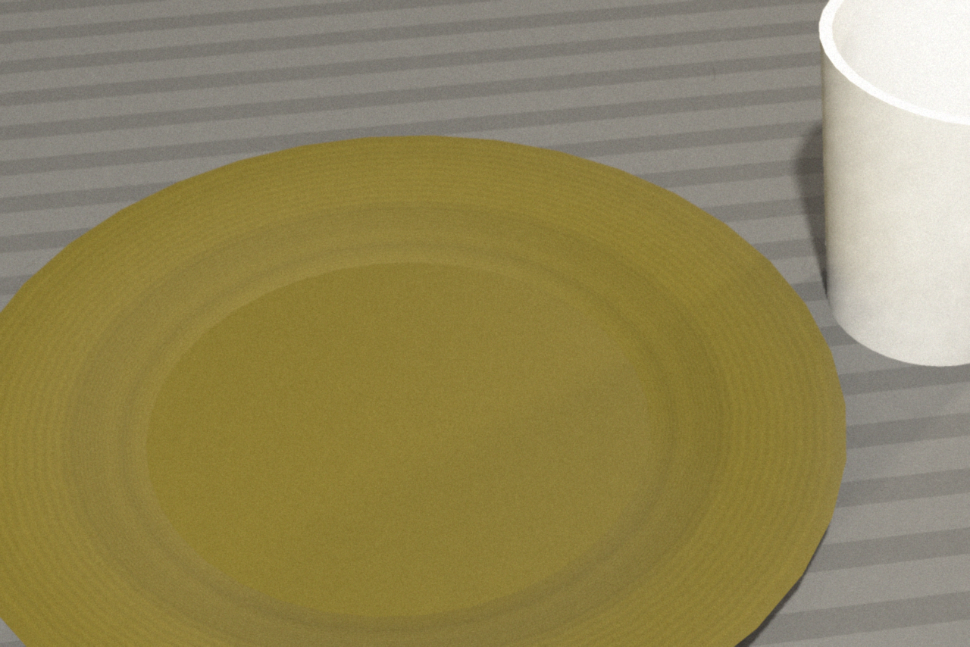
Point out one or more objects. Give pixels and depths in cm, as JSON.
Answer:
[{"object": "plate", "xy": [411, 412], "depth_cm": 45.3}]

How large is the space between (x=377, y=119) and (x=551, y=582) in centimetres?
20.0

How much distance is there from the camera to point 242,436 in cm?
44.8

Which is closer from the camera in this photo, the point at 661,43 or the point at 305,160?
the point at 305,160

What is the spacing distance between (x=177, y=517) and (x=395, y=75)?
0.662 ft

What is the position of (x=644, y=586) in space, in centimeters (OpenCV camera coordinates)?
(3.6, 5.9, 40.1)

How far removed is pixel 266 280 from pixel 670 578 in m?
0.153

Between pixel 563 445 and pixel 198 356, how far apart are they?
0.101 meters

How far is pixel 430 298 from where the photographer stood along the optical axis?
1.598ft

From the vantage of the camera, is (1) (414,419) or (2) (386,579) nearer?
(2) (386,579)

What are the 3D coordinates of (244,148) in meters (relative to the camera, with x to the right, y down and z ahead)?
(-0.074, -0.054, 0.548)

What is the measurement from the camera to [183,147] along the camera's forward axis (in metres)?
0.549

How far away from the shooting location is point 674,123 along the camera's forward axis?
1.821 ft

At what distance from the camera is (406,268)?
0.497 meters

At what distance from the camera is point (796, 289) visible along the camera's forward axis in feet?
1.621

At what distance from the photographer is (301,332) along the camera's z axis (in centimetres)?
47.7

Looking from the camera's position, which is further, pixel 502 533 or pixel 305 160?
pixel 305 160

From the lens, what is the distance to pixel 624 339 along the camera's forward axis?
0.472 meters
